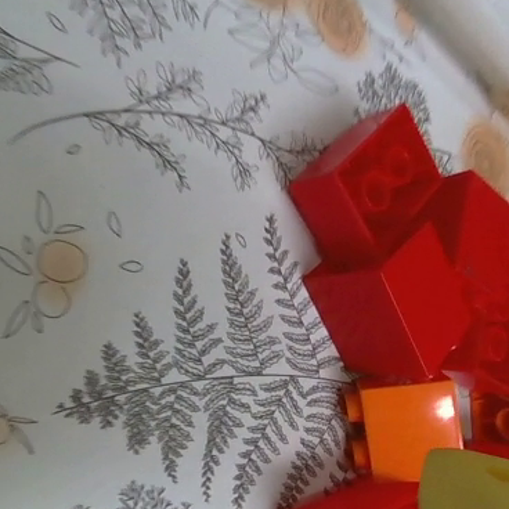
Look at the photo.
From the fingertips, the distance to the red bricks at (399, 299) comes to 9.4 centimeters.
